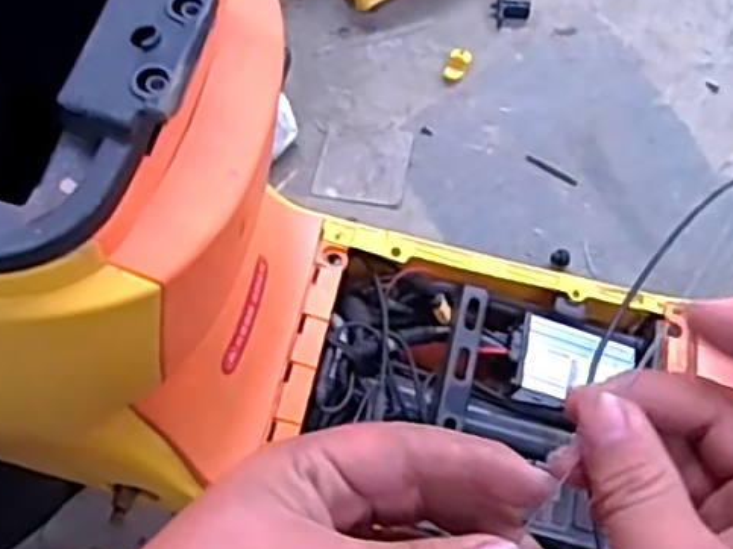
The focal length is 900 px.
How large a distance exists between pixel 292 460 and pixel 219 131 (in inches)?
7.58

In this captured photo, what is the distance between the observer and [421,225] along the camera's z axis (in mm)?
938

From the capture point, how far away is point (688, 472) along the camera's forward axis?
0.28 m

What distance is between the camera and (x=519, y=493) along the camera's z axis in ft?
0.89

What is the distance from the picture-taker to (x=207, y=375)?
57.5 cm

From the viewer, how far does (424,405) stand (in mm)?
704

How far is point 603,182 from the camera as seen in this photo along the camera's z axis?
3.170 ft

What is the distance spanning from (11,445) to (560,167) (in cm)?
65.6

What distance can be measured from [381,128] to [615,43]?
0.31 meters

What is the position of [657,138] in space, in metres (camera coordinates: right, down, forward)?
(0.330, -0.154, 0.990)

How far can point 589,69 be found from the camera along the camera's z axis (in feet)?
3.41

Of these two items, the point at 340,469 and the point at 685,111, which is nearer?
the point at 340,469

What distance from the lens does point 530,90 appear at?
1.03 metres

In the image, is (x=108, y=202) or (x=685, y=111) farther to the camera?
(x=685, y=111)

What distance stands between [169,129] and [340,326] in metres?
0.33

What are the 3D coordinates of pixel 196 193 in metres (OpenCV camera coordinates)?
(-0.074, -0.036, 0.402)

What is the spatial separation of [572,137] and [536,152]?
49 millimetres

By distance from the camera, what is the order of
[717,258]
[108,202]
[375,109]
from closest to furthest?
[108,202] < [717,258] < [375,109]

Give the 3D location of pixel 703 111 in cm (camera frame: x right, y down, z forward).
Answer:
(38.9, -18.8, 100.2)

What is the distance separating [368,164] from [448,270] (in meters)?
0.27

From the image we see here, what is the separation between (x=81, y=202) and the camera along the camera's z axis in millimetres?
351

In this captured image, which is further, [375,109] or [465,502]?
[375,109]

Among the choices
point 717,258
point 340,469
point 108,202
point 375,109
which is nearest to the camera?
point 340,469
